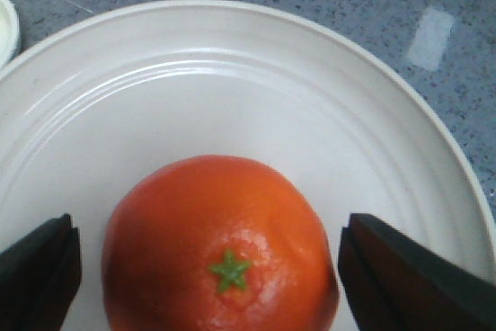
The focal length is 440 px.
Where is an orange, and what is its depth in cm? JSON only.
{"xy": [220, 287], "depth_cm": 10.5}
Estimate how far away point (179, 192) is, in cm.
12.0
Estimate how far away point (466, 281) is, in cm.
7.9
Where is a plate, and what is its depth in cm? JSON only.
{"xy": [146, 86], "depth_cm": 18.3}
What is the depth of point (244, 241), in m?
0.11
